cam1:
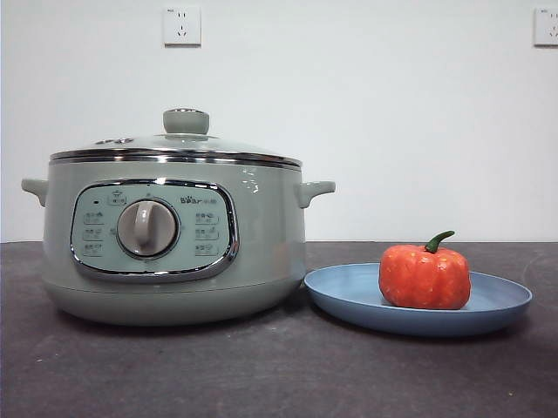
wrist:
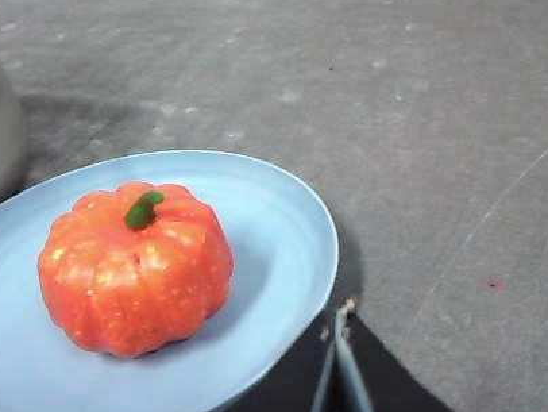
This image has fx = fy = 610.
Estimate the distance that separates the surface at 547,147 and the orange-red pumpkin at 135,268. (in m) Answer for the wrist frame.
0.263m.
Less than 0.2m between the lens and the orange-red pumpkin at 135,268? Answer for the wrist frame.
No.
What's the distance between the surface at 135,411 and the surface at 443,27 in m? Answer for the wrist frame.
0.431m.
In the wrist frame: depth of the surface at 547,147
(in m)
0.368m.
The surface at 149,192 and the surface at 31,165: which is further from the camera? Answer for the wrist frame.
The surface at 31,165.
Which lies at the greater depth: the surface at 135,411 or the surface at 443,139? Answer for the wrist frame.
The surface at 443,139.
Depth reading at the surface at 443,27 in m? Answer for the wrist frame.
0.541m.
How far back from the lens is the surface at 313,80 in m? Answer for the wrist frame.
0.487m.
